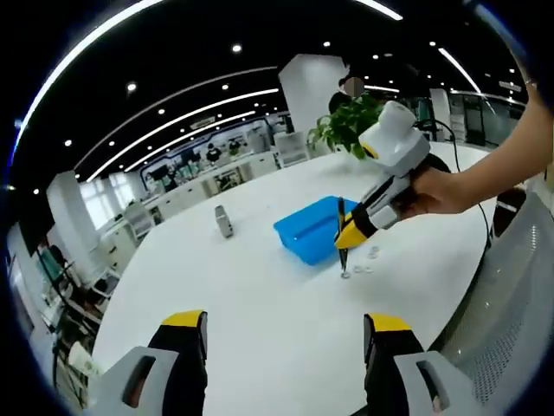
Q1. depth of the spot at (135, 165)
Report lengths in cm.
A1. About 372.8cm.

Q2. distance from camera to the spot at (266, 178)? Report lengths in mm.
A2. About 1022mm.

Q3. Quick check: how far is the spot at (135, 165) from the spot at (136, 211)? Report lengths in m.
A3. About 3.095m.

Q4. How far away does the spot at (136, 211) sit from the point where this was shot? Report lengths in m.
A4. About 2.045m.

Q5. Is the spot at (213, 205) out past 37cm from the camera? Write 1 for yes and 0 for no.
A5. 1

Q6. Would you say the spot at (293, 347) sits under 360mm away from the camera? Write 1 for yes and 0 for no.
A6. 1

